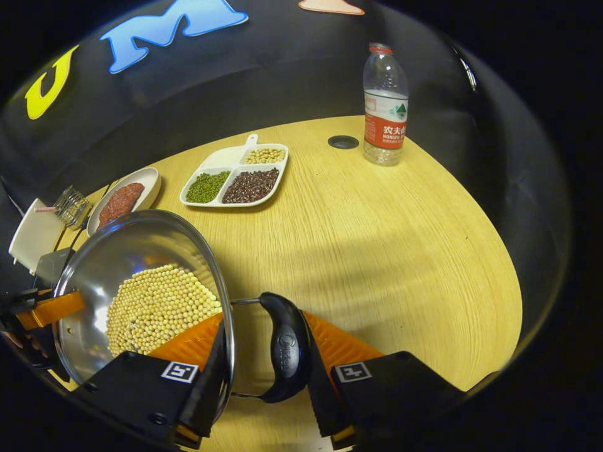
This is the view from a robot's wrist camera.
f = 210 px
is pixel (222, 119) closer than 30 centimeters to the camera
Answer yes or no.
no
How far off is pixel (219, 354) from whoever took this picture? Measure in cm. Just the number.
7.8
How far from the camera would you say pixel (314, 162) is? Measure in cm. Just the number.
30.5
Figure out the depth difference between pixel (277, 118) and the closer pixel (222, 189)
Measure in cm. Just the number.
16.3
